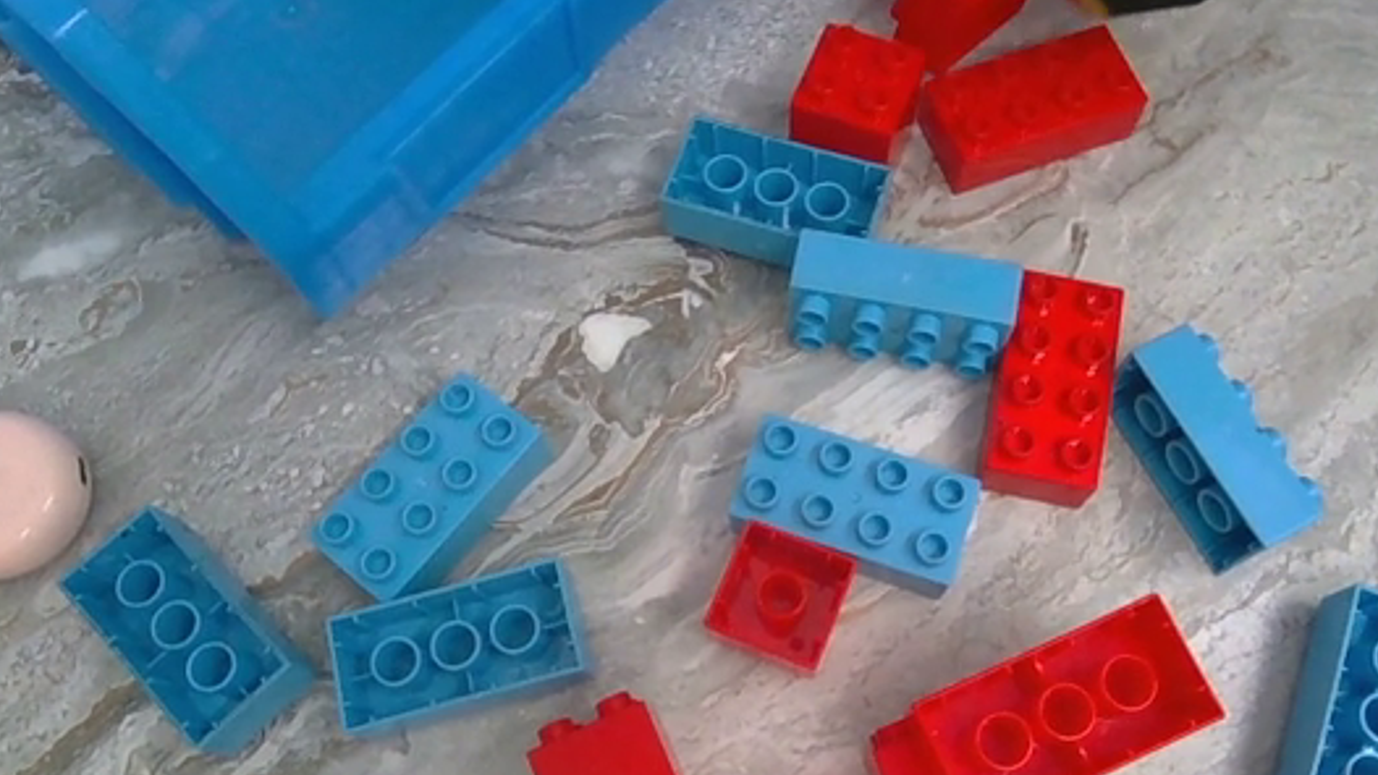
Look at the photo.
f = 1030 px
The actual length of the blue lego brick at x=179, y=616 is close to 6.7 centimeters.
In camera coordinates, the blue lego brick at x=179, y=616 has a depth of 27.8 centimeters.
